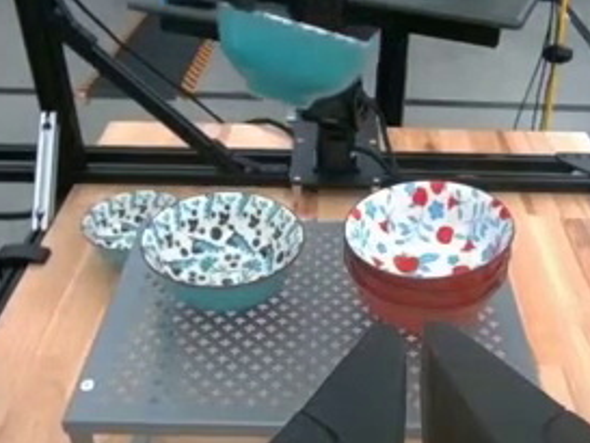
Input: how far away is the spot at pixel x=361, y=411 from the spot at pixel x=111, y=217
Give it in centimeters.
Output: I'd say 78.7 cm.
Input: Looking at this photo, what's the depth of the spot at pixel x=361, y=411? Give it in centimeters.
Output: Looks like 7.4 cm.
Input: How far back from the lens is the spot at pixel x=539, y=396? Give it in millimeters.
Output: Depth: 76 mm.
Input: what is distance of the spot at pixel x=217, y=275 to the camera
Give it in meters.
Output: It's roughly 0.540 m from the lens.
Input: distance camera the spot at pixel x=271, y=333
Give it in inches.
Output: About 20.5 in.
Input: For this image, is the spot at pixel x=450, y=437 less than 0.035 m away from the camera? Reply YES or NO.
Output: NO
